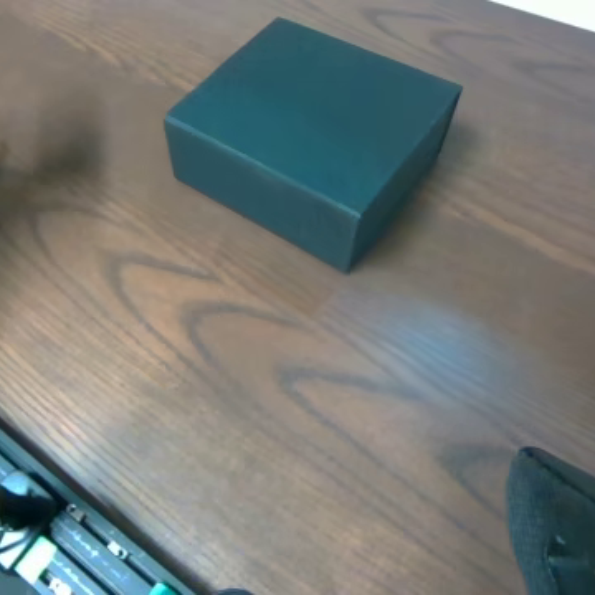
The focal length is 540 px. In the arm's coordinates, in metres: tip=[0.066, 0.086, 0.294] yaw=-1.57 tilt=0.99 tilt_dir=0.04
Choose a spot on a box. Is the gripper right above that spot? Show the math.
Box: at (304, 131)
Going straight down, the gripper lands at: (273, 591)
Offset right in the picture ~ 0.038 m
Offset up in the picture ~ 0.336 m
Picture right, in the arm's axes = (cos(yaw), sin(yaw)) = (cos(-1.57), sin(-1.57)) = (0.001, -1.000)
Picture up, in the arm's axes = (-sin(yaw), cos(yaw)) = (1.000, 0.001)
Move = offset right * picture right + offset up * picture up = 0.038 * (0.001, -1.000) + 0.336 * (1.000, 0.001) = (0.336, -0.038) m
Goal = tip + move = (0.066, 0.086) + (0.336, -0.038) = (0.402, 0.048) m
Length of the move = sqrt(0.336**2 + (-0.038)**2) = 0.338 m
Lined up (within 0.02 m)? 0.338 >= 0.02, so no
